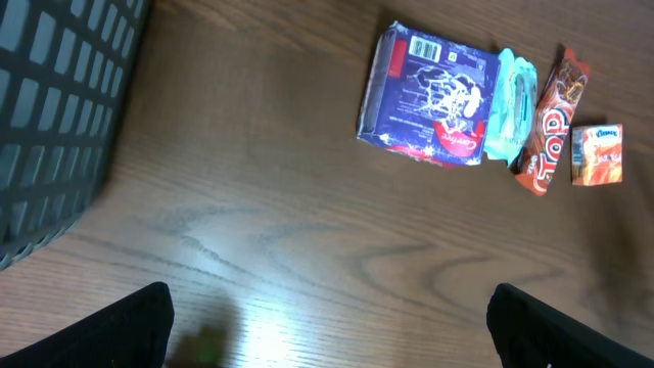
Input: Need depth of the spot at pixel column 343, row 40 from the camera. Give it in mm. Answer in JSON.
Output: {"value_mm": 371}
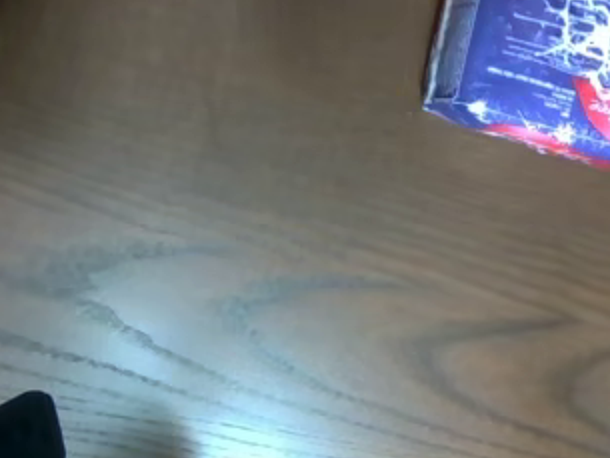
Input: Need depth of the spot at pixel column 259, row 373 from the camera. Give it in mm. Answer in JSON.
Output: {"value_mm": 382}
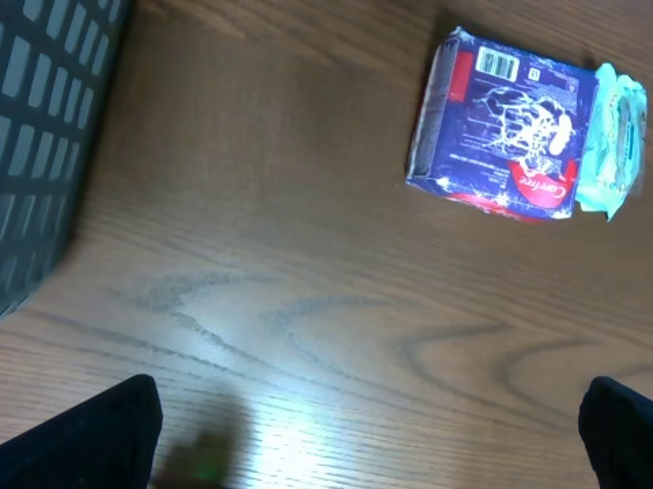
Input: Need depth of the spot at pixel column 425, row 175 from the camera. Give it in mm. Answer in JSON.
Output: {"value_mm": 327}
